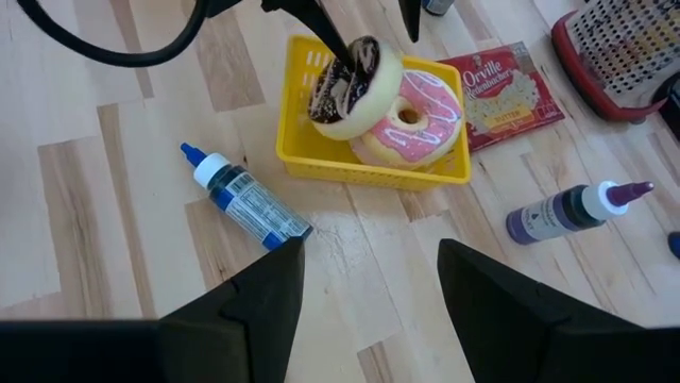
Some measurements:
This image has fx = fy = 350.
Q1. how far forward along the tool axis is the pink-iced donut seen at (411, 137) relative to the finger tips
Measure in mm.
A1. About 161 millimeters

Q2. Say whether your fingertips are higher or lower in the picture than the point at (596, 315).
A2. Higher

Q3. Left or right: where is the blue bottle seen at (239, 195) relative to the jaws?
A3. Left

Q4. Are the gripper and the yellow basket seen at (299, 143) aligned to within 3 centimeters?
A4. No

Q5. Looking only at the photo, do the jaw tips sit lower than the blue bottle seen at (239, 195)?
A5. Yes

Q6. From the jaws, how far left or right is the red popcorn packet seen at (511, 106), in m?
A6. Right 0.18 meters

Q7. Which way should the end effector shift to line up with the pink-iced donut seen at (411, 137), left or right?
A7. Right

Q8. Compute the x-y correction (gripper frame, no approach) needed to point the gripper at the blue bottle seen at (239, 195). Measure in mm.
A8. Left 84 millimeters / down 34 millimeters

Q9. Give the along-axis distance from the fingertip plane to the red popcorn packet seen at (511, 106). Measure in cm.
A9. About 29 centimeters

